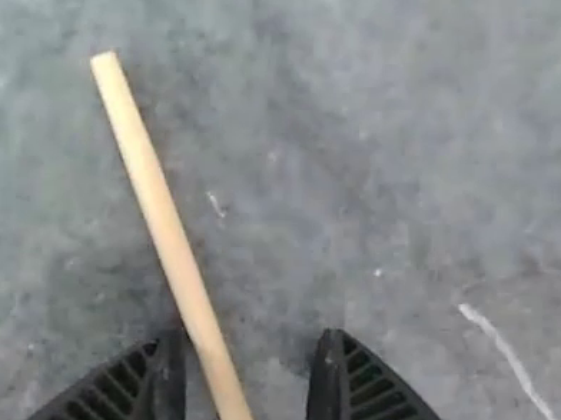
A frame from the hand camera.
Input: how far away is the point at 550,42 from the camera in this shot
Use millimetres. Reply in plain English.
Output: About 120 mm.
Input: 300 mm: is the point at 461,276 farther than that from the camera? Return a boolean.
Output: False
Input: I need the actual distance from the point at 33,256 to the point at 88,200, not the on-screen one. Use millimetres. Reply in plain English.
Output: The distance is about 14 mm.
